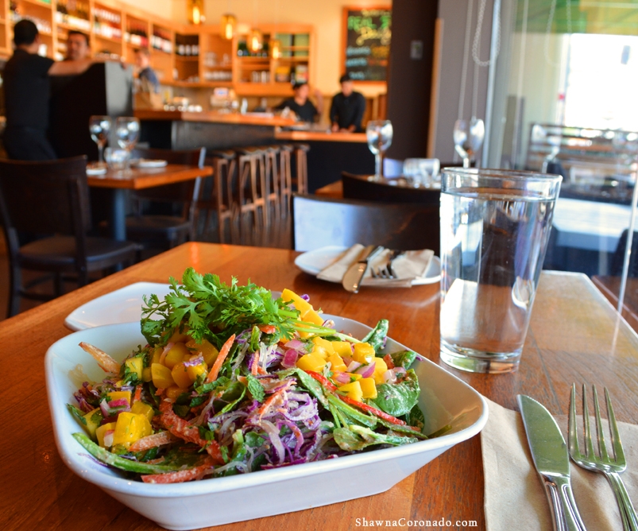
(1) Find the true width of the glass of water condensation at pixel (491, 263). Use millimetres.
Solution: 79
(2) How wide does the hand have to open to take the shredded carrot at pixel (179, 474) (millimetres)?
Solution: 7
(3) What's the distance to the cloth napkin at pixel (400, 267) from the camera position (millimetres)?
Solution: 934
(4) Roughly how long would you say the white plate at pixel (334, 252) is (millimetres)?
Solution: 160
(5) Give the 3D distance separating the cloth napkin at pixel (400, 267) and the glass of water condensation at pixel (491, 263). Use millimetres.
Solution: 252
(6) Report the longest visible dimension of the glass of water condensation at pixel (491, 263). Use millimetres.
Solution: 160
